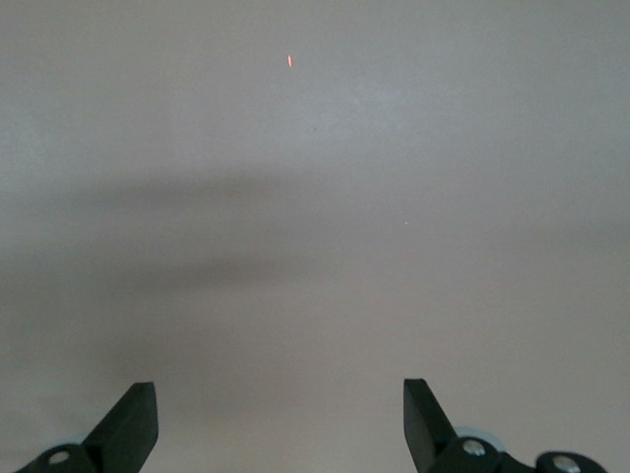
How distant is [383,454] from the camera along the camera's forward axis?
0.573 m

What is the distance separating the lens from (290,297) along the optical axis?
0.518 metres

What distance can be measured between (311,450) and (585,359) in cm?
38.4

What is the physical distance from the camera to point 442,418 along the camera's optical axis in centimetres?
12.1

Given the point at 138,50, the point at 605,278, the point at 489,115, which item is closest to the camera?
the point at 138,50

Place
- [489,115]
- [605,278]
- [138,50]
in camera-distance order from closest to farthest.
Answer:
[138,50]
[489,115]
[605,278]

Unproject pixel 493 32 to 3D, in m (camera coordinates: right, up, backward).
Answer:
(0.199, 0.228, -0.466)

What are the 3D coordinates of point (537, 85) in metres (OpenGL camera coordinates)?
(0.255, 0.174, -0.481)

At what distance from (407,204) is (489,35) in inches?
8.19

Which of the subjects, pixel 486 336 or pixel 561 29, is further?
pixel 486 336

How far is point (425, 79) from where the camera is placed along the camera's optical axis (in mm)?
473

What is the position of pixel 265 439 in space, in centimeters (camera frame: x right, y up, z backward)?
(-6.7, -27.2, -55.9)

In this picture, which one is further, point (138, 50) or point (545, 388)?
point (545, 388)

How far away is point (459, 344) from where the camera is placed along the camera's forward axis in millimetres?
544

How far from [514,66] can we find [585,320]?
1.096ft

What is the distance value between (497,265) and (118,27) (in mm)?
516

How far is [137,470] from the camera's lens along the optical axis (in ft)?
0.427

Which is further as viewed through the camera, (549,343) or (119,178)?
(549,343)

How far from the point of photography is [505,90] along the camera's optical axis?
1.575ft

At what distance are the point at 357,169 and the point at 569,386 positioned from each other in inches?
16.25

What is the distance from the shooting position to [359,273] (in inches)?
20.34

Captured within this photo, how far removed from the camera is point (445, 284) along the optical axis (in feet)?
1.725

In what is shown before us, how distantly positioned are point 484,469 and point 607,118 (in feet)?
1.757
